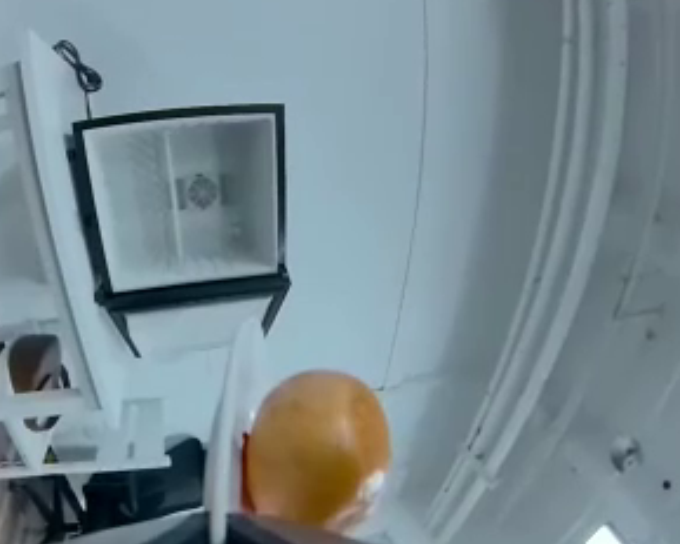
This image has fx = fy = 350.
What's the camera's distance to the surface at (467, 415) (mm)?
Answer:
2658 mm from the camera.
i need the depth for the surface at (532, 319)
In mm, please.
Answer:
I'd say 1970 mm.
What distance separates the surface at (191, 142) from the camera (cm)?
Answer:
About 89.1 cm from the camera.
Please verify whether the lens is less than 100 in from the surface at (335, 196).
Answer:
Yes
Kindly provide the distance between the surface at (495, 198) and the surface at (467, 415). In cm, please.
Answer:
approx 158.1 cm
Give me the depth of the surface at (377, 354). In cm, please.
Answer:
Looks like 210.8 cm.
